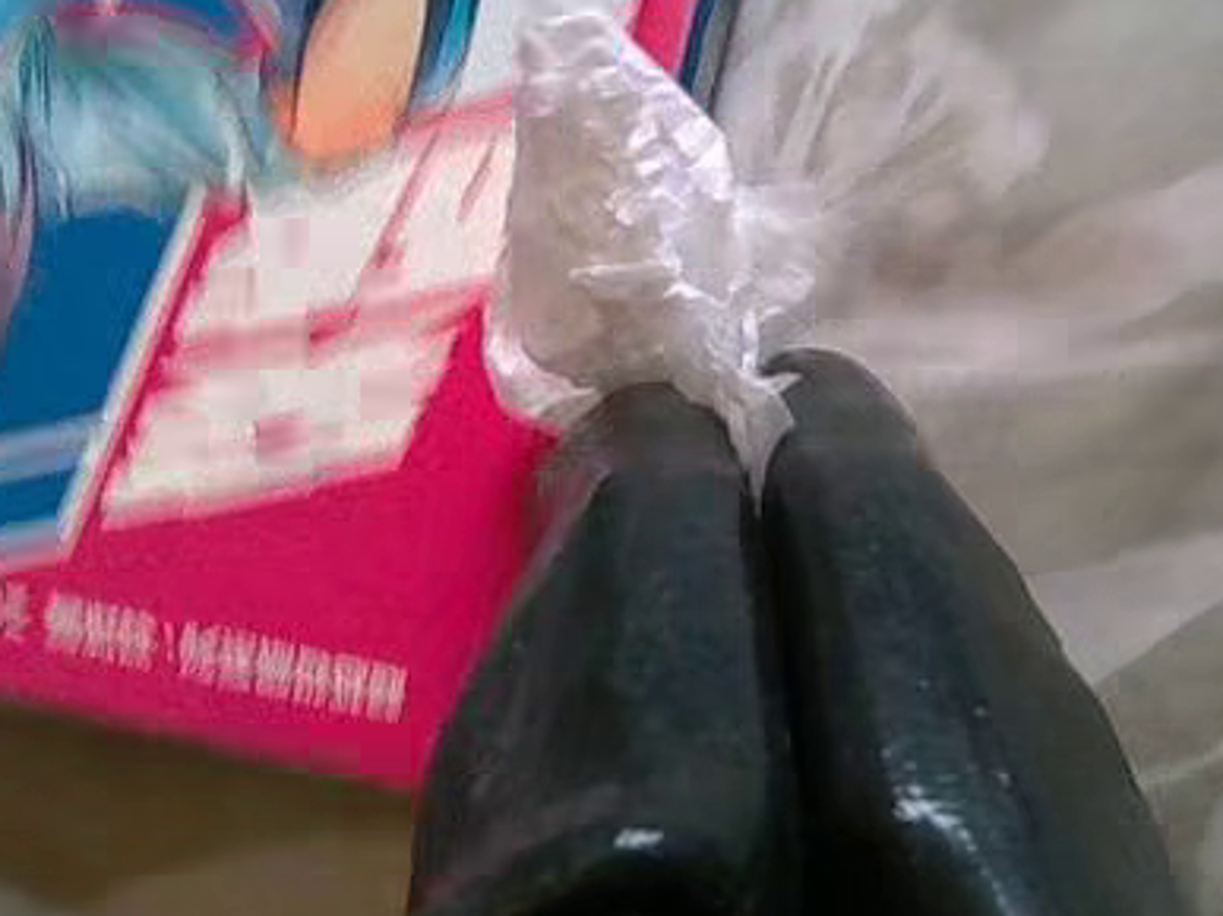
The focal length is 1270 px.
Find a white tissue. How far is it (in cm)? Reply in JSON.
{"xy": [655, 270], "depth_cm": 10.1}
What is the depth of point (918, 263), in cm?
12.6
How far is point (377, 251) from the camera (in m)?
0.12
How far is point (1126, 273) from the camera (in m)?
0.13
